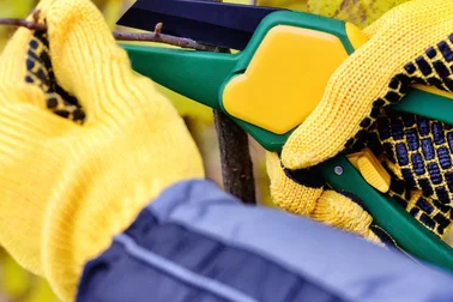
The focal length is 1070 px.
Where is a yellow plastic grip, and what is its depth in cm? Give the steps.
Position in the image: (284, 78)
Endpoints: (240, 119), (333, 35)
Size in the image = √((333 − 240)² + (119 − 35)²) = 125 px
Actual size ≈ 6.1 cm
Depth = focal length × actual size ÷ size in the image = 1070 × 6.1 ÷ 125 = 52.2 cm
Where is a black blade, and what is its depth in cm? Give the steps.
Position in the image: (197, 19)
Endpoints: (125, 12), (279, 10)
Size in the image = √((279 − 125)² + (12 − 10)²) = 154 px
Actual size ≈ 7.8 cm
Depth = focal length × actual size ÷ size in the image = 1070 × 7.8 ÷ 154 = 54.2 cm
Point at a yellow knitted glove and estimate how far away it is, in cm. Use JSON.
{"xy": [66, 148], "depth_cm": 48.2}
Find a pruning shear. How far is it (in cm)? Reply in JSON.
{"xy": [294, 94], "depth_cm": 51.7}
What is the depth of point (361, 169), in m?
0.529
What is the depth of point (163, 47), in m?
0.547
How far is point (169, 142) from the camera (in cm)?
48.0
